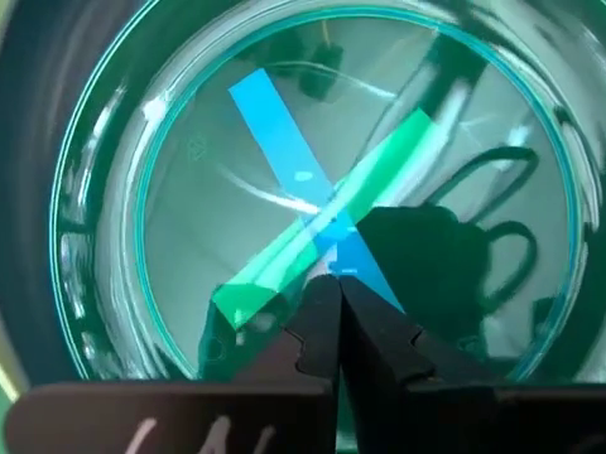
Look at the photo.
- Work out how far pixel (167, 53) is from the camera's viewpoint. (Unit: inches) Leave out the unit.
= 4.9
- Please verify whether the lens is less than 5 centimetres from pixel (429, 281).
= nope
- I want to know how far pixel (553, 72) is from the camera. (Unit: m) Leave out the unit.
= 0.120
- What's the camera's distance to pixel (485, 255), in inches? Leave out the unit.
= 4.7
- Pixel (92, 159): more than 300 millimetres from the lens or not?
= nope
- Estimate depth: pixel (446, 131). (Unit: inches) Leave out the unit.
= 4.8
